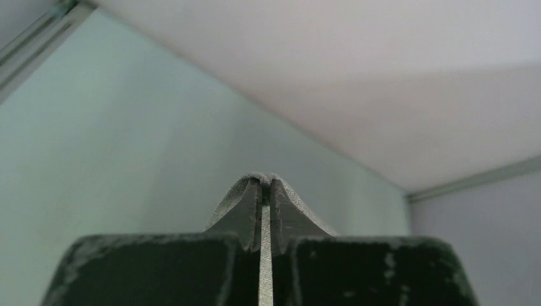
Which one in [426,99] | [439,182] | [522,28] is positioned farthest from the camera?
[439,182]

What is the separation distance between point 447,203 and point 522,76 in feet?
1.633

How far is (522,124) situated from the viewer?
2.208ft

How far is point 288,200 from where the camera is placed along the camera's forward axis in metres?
0.109

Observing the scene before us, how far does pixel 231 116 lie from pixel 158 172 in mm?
240

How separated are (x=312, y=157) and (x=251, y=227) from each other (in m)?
0.744

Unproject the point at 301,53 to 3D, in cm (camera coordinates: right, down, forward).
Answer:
(6.7, -22.8, 61.7)

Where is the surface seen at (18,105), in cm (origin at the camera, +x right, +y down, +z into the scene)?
(-42.3, -8.1, 45.4)

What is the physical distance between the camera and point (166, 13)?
1.954 feet

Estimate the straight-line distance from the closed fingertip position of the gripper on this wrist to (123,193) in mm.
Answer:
438

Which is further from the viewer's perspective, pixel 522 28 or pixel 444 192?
pixel 444 192

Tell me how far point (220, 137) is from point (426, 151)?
61.0 cm

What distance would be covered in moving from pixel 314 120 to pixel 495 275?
2.134 feet

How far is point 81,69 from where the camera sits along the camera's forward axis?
534mm

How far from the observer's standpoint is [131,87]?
57.8 centimetres

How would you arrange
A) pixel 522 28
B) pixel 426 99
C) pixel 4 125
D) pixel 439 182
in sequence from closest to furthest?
pixel 4 125, pixel 522 28, pixel 426 99, pixel 439 182

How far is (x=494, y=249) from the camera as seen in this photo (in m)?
0.769

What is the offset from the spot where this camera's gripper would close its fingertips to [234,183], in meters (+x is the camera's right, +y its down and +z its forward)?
(-0.084, 0.049, 0.481)

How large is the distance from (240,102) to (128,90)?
0.271 meters

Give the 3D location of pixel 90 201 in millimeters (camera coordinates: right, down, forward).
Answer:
(-306, 80, 460)

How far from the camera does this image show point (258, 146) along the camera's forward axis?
0.714m

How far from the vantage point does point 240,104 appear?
2.410 ft

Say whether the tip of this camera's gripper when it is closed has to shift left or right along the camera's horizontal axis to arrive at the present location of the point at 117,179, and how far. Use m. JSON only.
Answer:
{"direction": "left", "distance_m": 0.279}

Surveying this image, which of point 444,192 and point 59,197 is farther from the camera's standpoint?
point 444,192

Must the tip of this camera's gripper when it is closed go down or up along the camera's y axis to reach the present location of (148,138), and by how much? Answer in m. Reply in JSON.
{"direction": "up", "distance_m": 0.051}

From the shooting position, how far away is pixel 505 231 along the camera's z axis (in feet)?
2.520
